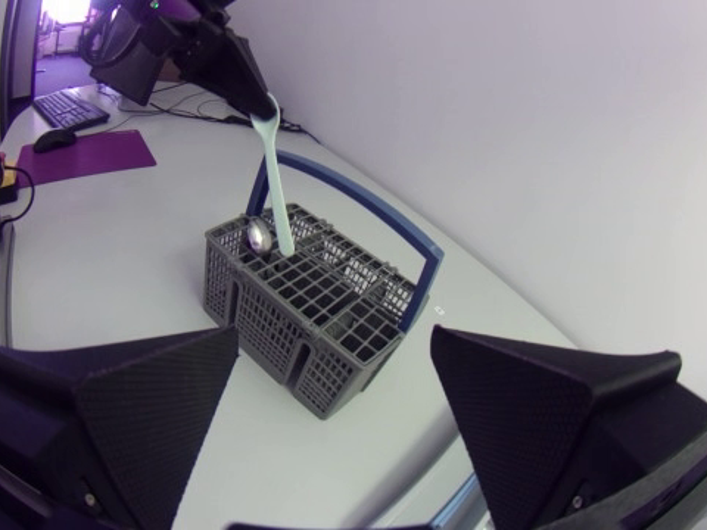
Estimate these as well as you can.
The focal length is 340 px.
Operator: How far are pixel x=78, y=133 and pixel x=589, y=92 from each other (millimeters)?
Robot: 1218
Operator: Which is nearer in depth, pixel x=424, y=501 or pixel x=570, y=186?
Robot: pixel x=424, y=501
Operator: What depth would a depth sensor at the camera report for pixel x=78, y=133 (millimeters)?
Robot: 611
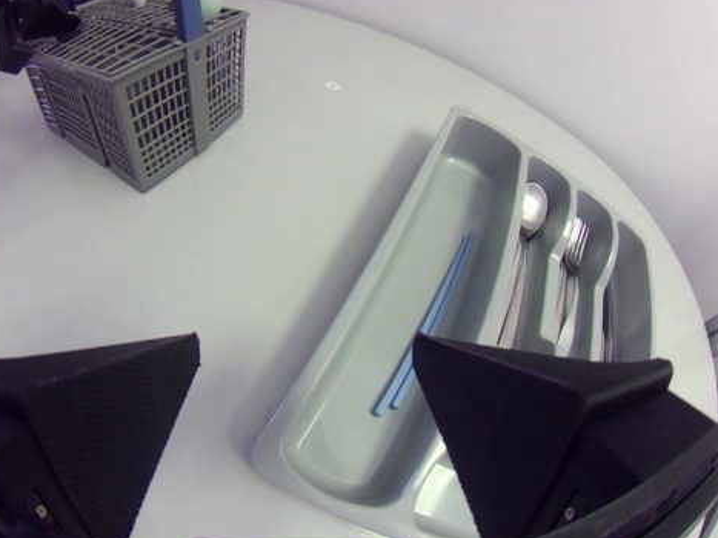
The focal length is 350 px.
Operator: How far are pixel x=451, y=432 and pixel x=192, y=295 from each other (millimeters)?
Robot: 200
Operator: Which is nearer in depth, pixel x=342, y=475 or pixel x=249, y=117?
Robot: pixel x=342, y=475
Operator: What depth would a depth sensor at the camera report for pixel x=480, y=305 (millimeters)?
Robot: 233
